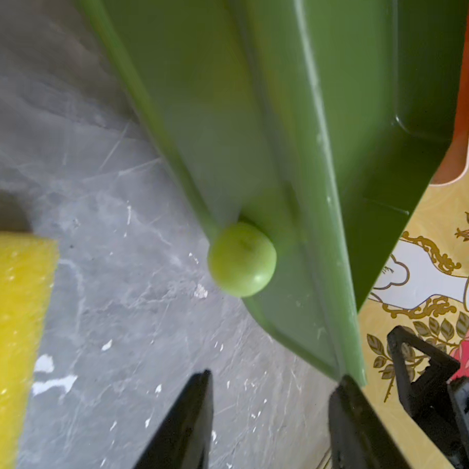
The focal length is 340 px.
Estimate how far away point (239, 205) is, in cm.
11.3
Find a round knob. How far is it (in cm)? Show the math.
Position in the image: (241, 261)
Endpoints: (216, 284), (267, 236)
Size in the image = √((267 − 216)² + (284 − 236)²) = 70 px
Real size ≈ 2.3 cm
Distance from the camera = focal length × real size ÷ size in the image = 340 × 2.3 ÷ 70 = 11.2 cm
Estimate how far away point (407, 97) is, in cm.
25.9
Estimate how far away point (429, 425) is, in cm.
28.9
